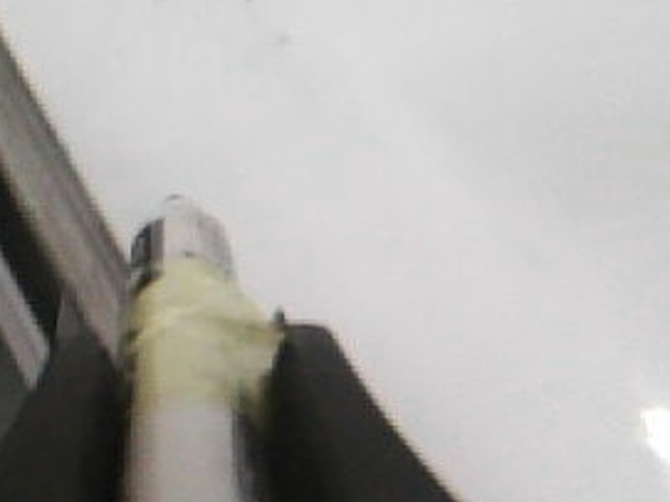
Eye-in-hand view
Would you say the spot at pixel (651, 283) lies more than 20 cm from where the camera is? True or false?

True

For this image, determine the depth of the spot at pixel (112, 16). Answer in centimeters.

I'd say 31.6 cm.

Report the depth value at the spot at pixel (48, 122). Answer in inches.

That's 12.8 in.

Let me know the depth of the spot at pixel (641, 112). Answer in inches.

That's 10.6 in.

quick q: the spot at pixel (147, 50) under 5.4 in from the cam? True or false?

False

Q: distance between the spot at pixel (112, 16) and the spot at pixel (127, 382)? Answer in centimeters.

It comes to 22.6 cm.

